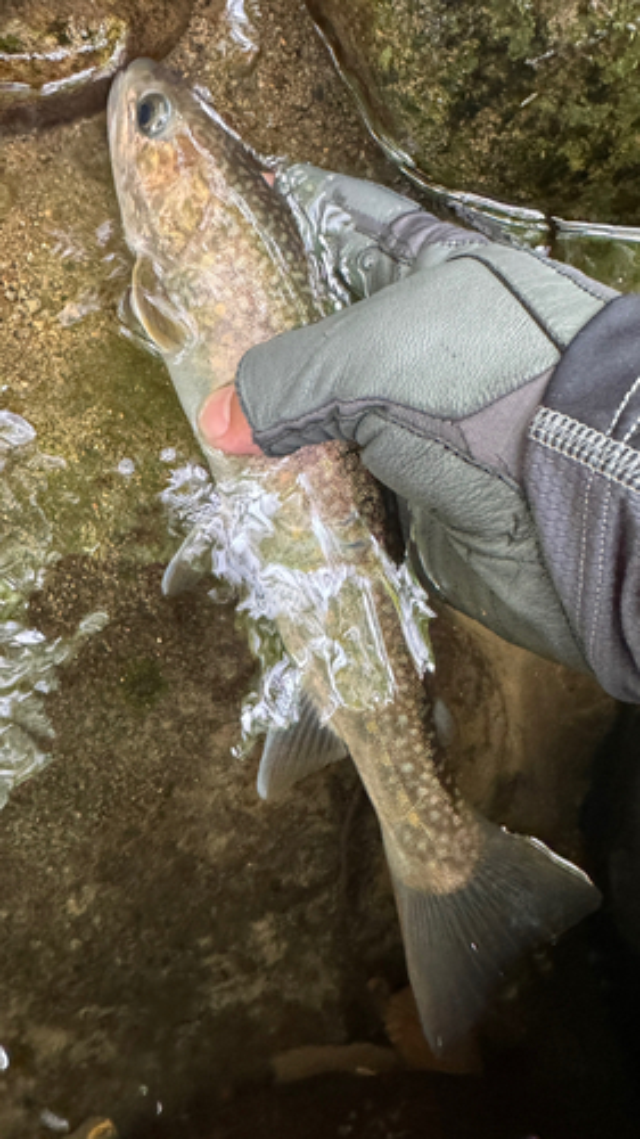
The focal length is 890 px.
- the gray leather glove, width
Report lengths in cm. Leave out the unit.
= 11.3
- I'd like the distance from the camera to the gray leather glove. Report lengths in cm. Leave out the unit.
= 18.5
